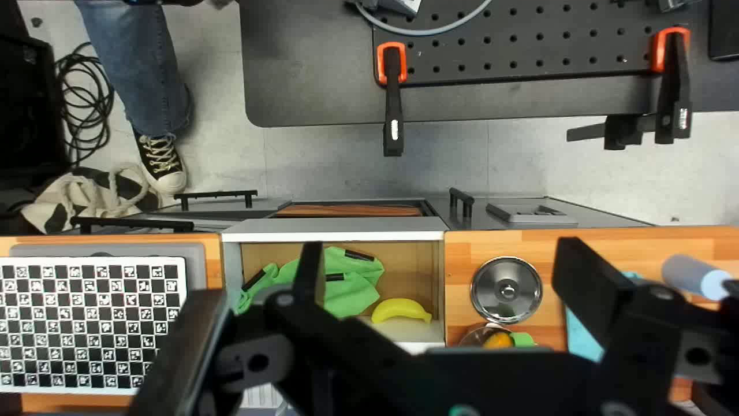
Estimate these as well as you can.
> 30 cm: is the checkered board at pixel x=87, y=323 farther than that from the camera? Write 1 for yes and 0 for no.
1
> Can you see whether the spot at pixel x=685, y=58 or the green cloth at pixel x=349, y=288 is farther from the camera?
green cloth at pixel x=349, y=288
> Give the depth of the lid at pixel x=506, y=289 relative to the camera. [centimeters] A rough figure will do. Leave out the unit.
59
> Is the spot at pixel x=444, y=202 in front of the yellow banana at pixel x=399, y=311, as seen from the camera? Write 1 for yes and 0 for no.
0
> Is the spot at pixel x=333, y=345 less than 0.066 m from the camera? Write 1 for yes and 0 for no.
0
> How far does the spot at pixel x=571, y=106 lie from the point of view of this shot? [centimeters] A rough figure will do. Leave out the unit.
44
